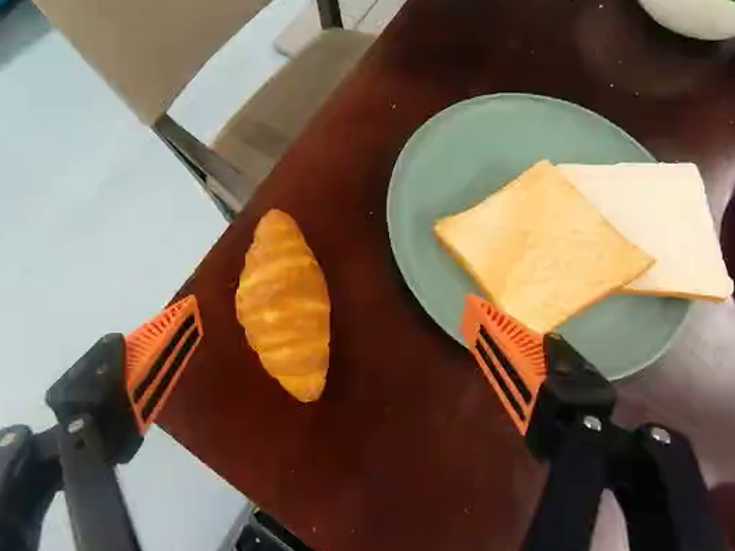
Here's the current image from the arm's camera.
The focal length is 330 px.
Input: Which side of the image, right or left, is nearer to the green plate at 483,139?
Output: Right.
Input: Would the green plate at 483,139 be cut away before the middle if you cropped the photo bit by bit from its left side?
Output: No.
